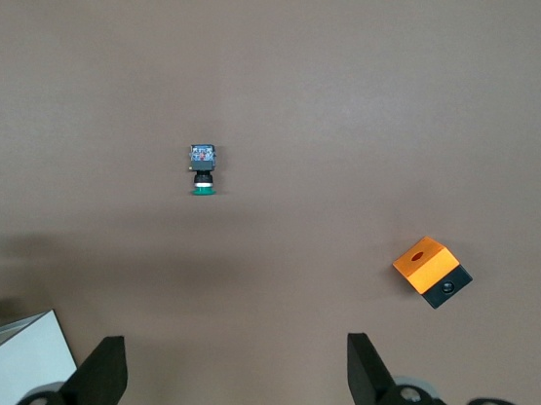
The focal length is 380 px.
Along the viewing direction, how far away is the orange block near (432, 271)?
21.6 inches

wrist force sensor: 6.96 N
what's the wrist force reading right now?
The wrist force sensor reads 6.96 N.

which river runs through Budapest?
The Danube

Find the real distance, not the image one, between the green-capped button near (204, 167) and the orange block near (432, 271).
14.7 inches

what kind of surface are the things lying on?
A plain, smooth greyish-beige surface

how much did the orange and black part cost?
I can't tell its price from a photo.

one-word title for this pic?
Components

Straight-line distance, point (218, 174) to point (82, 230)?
10.0 inches

